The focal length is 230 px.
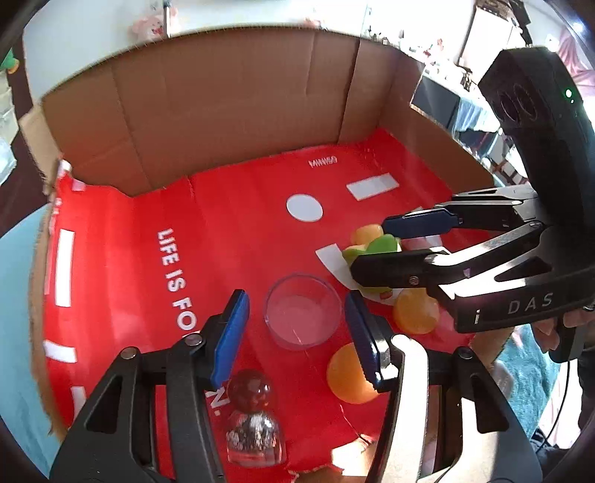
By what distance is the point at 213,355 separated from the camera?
0.227 feet

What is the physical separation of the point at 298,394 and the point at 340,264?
0.314ft

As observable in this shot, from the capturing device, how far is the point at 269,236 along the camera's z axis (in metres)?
0.175

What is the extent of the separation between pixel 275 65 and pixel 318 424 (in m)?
0.258

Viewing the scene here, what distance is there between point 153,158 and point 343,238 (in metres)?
0.179

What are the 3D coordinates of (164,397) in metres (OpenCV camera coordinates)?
(-0.078, 0.095, 0.095)

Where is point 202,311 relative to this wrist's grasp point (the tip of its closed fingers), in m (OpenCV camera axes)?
(-0.060, 0.014, 0.004)

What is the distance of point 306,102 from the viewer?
195 millimetres

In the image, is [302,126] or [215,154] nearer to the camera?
[215,154]

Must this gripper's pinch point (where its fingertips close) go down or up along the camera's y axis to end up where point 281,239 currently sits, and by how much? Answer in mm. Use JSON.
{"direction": "up", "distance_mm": 33}

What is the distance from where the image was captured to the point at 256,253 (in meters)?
0.165

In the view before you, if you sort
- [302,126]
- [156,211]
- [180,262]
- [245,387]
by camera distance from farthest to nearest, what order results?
[302,126] → [156,211] → [180,262] → [245,387]

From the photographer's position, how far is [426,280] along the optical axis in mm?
93

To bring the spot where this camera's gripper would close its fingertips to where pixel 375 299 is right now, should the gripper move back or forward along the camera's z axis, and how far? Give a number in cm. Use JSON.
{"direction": "forward", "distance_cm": 2.3}

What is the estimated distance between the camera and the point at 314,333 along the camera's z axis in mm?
135

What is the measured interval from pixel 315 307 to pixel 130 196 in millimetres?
193

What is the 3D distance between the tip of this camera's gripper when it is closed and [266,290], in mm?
26

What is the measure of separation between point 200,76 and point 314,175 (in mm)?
143

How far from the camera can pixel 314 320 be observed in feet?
0.461

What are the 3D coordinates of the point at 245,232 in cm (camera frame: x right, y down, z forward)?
(-3.9, -0.4, 17.4)

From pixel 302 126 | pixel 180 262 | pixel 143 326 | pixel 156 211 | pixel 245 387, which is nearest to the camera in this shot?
pixel 245 387

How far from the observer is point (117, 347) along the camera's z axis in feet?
0.311

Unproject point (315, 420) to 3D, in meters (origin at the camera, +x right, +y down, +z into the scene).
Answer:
(0.012, 0.108, 0.103)

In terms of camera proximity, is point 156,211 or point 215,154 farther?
point 215,154

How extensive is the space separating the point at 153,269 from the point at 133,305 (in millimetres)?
33

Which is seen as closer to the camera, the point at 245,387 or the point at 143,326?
the point at 245,387

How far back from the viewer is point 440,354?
67 millimetres
